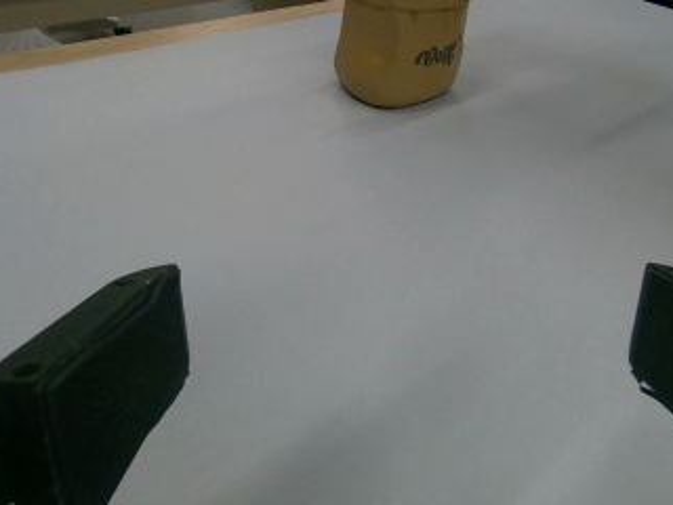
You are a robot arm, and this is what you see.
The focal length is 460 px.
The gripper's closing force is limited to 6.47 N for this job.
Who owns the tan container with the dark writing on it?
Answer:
Can't tell from the photo.
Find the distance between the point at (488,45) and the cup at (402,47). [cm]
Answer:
16.6 cm
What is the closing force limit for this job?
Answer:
The closing force limit is 6.47 N.
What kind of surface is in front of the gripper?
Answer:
It is a smooth, plain surface that looks pale grey or white.
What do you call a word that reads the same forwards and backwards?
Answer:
A palindrome
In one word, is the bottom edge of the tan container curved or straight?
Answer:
Curved
